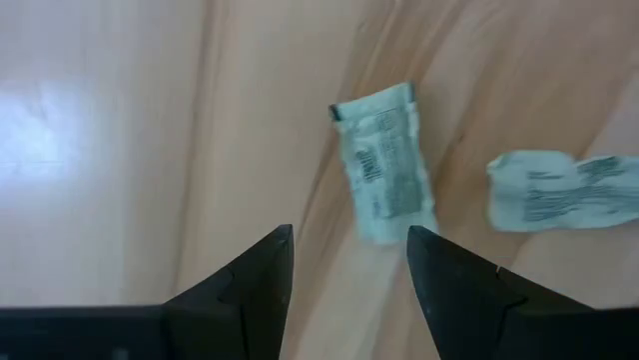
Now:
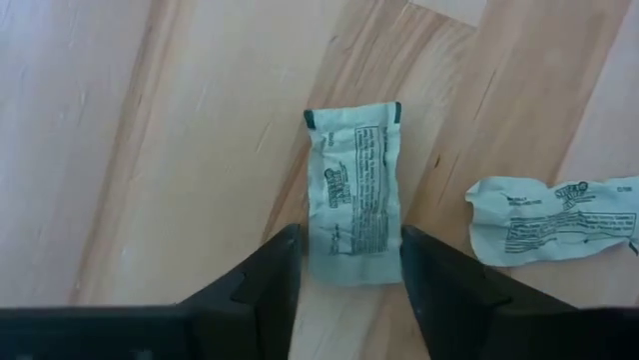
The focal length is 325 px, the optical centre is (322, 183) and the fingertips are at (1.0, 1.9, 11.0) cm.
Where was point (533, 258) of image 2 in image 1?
[554, 225]
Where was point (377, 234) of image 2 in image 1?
[410, 199]
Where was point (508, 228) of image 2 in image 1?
[528, 199]
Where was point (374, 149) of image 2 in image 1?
[396, 129]
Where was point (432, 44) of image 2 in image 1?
[462, 19]
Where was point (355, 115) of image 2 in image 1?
[374, 103]
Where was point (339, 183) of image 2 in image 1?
[370, 162]
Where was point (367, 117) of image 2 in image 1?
[385, 102]
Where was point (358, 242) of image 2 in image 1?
[393, 207]
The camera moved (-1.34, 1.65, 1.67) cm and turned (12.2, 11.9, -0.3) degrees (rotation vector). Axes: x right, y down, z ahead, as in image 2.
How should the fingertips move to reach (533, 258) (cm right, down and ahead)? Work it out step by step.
In image 1: (554, 225)
Lens distortion: small
With the camera's turn undone = (554, 225) rotated by (-12.2, -11.9, 0.3) degrees = (472, 290)
Shift in x = 472 - 533 = -61 px
Pixels from centre = 472 - 322 = 150 px
Depth = (focal length * move right - pixels from centre * move ahead) / shift = (325 * (-1.34) - 150 * 1.67) / (-61) = (-435.5 - 250.5) / (-61) = -686 / (-61) = 11.2 cm
Right of the camera = (x - centre x) * depth / focal length = (533 - 322) * 11.2 / 325 = 7.3 cm
Down from the camera = (y - centre y) * depth / focal length = (258 - 183) * 11.2 / 325 = 2.6 cm
Offset = (right, down, depth) - fingertips = (7.3, 2.6, 11.2) - (1.0, 1.9, 11.0) = (6.3, 0.7, 0.2) cm
If I closed now, would that point be between the fingertips? no
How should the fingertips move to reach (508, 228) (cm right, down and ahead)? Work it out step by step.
In image 1: (528, 199)
Lens distortion: small
With the camera's turn undone = (528, 199) rotated by (-12.2, -11.9, 0.3) degrees = (448, 266)
Shift in x = 448 - 508 = -60 px
Pixels from centre = 448 - 322 = 126 px
Depth = (focal length * move right - pixels from centre * move ahead) / shift = (325 * (-1.34) - 126 * 1.67) / (-60) = (-435.5 - 210.42) / (-60) = -645.92 / (-60) = 10.8 cm
Right of the camera = (x - centre x) * depth / focal length = (508 - 322) * 10.8 / 325 = 6.2 cm
Down from the camera = (y - centre y) * depth / focal length = (228 - 183) * 10.8 / 325 = 1.5 cm
Offset = (right, down, depth) - fingertips = (6.2, 1.5, 10.8) - (1.0, 1.9, 11.0) = (5.2, -0.4, -0.2) cm
If I closed now, would that point be between the fingertips? no
